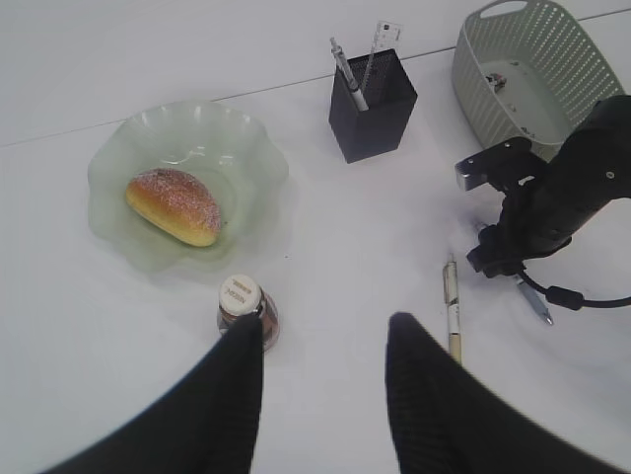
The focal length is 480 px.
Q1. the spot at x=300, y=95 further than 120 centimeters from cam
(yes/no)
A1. no

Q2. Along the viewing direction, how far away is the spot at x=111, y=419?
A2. 48.8 centimeters from the camera.

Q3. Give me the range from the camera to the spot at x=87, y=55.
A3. That's 67.0 centimeters.

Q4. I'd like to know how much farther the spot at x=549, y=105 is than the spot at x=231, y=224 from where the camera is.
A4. Just about 8.9 centimeters.

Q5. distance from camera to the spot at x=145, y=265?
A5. I'd estimate 50.0 centimeters.

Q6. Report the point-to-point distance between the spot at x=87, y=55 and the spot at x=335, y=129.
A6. 35.8 centimeters or so.

